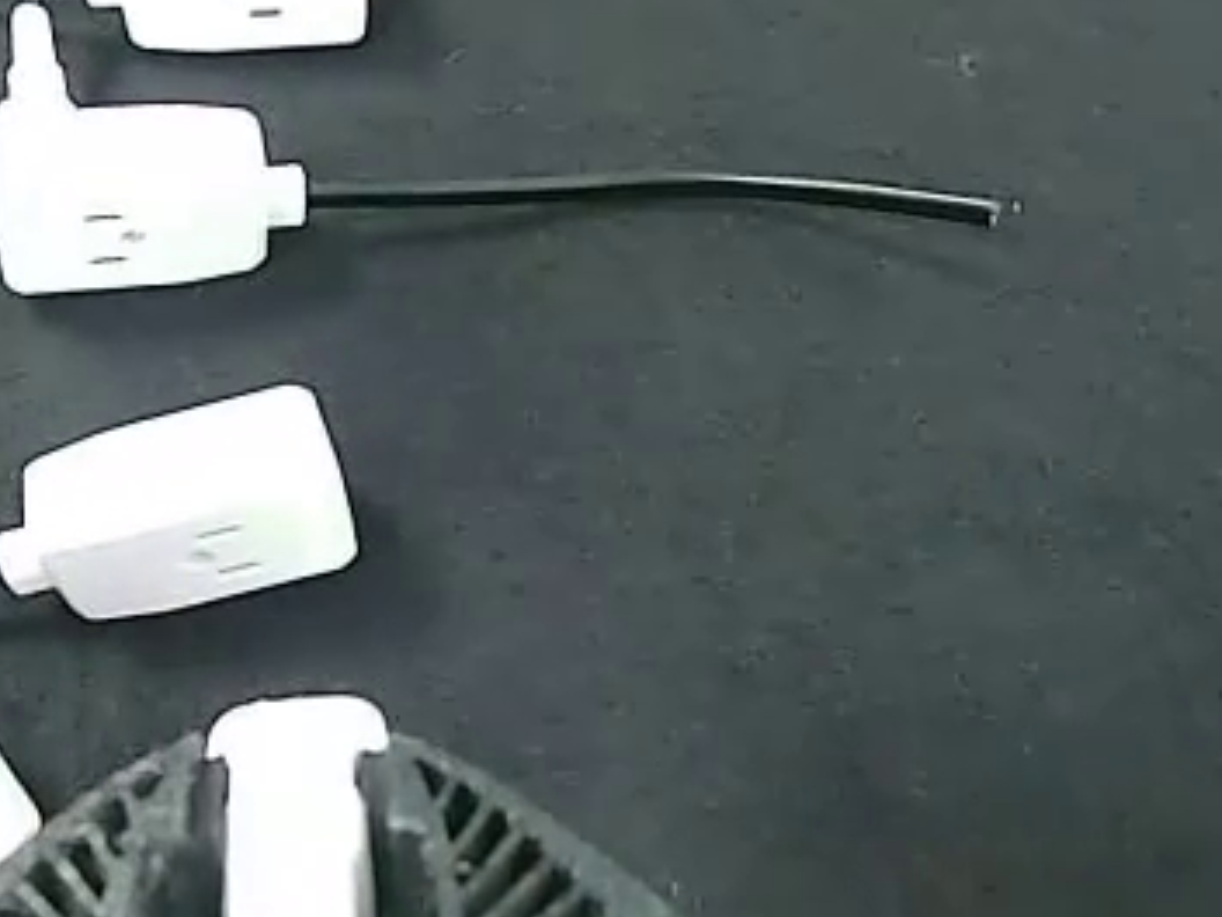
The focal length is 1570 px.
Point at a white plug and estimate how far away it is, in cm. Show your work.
Position in the image: (300, 856)
Opposite edges: (222, 869), (371, 858)
Size in the image = sqrt((371 - 222)^2 + (869 - 858)^2) = 149 px
True size ≈ 1.1 cm
Distance = focal length * true size / size in the image = 1570 * 1.1 / 149 = 11.6 cm
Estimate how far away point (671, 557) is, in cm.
25.4
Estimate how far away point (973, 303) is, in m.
0.270
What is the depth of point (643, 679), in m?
0.245
